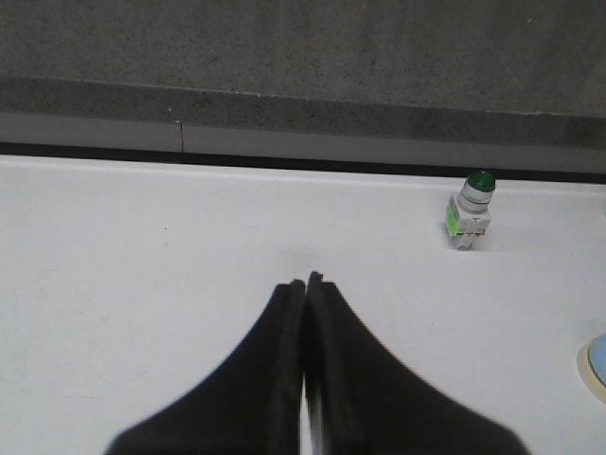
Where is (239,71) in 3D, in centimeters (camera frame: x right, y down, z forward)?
(-6.8, -14.2, 48.9)

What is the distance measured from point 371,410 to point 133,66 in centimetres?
47.6

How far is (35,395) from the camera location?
0.33m

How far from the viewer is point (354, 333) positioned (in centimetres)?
9.2

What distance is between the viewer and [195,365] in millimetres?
355

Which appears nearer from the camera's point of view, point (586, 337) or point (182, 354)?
point (182, 354)

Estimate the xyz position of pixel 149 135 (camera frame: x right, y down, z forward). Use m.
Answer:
(-0.165, -0.076, 0.498)

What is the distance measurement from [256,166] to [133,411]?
11.67 inches

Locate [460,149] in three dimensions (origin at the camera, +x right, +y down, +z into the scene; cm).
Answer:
(17.9, -6.5, 53.1)

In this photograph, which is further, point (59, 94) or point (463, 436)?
point (59, 94)

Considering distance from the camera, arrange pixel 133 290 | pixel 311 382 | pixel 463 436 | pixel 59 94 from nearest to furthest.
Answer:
1. pixel 463 436
2. pixel 311 382
3. pixel 133 290
4. pixel 59 94

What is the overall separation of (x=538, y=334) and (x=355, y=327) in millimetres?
380

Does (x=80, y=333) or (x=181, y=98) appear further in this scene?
(x=181, y=98)

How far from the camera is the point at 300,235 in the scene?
46.3cm

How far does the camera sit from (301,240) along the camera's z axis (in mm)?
459

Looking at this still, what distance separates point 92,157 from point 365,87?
0.31 m

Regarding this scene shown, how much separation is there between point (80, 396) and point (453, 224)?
0.35 m

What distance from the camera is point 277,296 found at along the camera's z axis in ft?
0.38

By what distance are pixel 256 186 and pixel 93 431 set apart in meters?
0.28

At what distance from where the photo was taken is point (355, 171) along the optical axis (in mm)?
557

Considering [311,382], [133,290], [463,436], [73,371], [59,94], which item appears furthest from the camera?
[59,94]

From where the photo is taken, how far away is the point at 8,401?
0.32m

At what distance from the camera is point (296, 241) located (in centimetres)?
45.8
